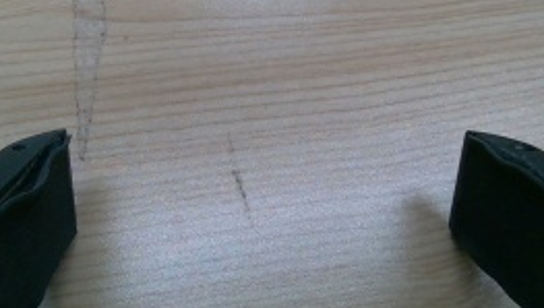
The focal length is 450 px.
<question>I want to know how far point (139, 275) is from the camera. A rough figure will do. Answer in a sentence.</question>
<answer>Looking through the camera, point (139, 275) is about 4 inches away.</answer>
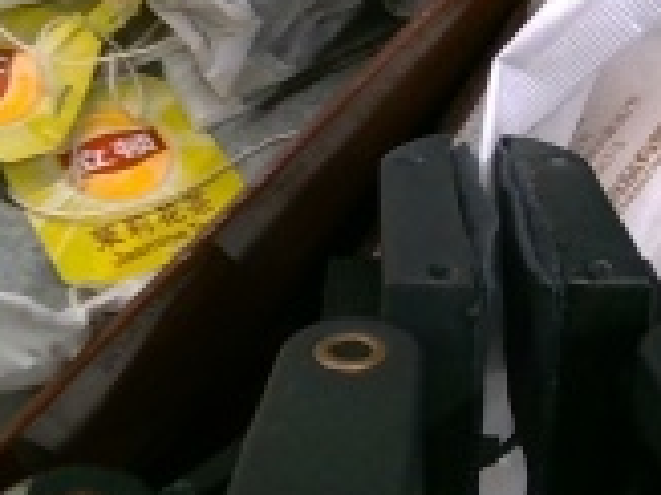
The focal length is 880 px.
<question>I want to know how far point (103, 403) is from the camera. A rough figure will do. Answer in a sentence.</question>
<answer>Looking through the camera, point (103, 403) is about 4 inches away.</answer>
